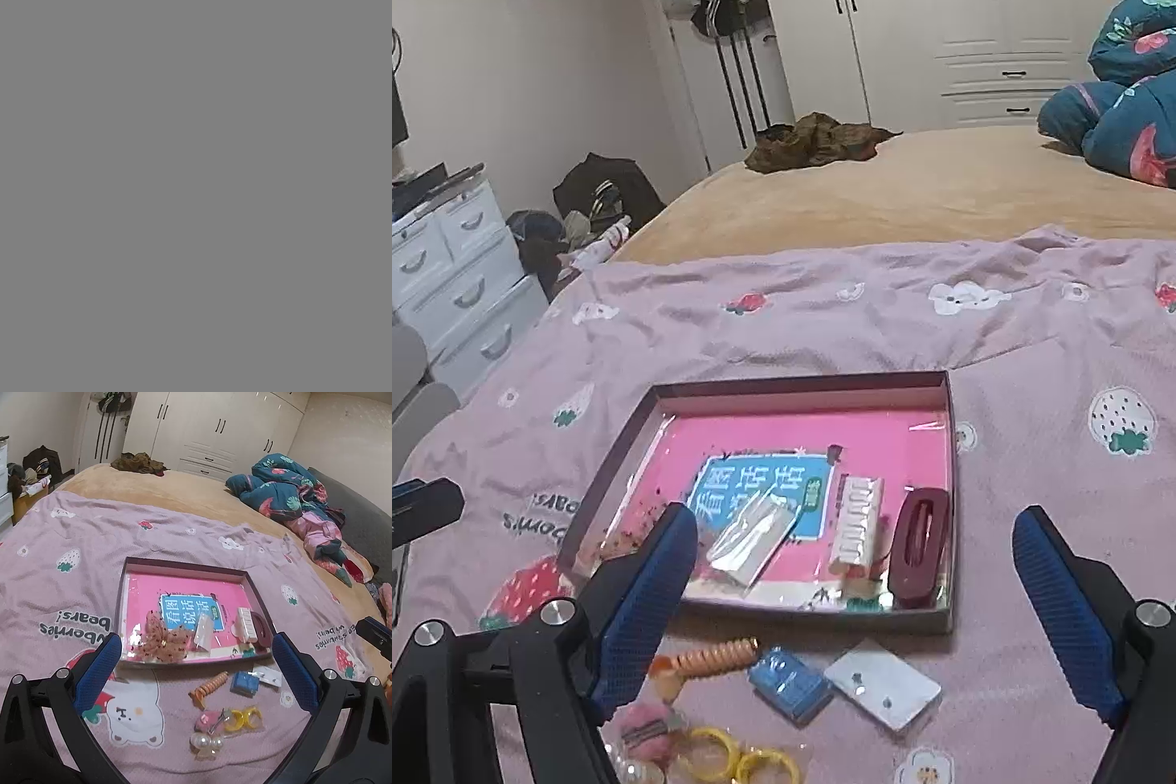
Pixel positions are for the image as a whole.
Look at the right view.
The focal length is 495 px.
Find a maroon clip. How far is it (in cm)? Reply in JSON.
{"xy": [921, 541], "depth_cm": 32.1}
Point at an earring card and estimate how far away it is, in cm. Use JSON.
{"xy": [884, 686], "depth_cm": 25.2}
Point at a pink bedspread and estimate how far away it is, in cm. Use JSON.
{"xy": [1141, 371], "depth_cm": 41.0}
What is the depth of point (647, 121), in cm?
263.9
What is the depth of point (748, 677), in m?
0.275
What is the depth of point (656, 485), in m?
0.424
